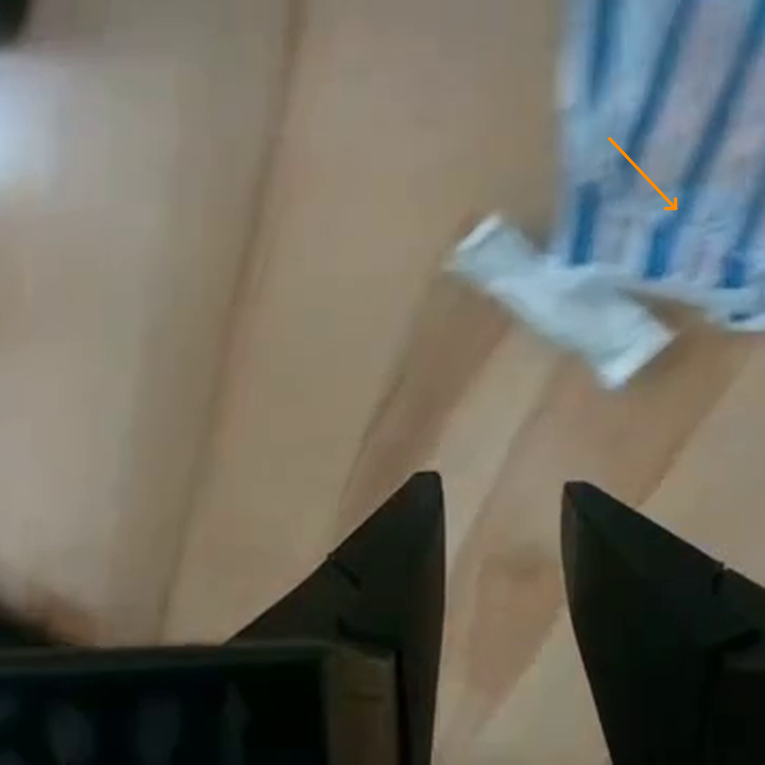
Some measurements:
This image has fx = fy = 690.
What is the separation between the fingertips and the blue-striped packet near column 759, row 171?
10.6 cm
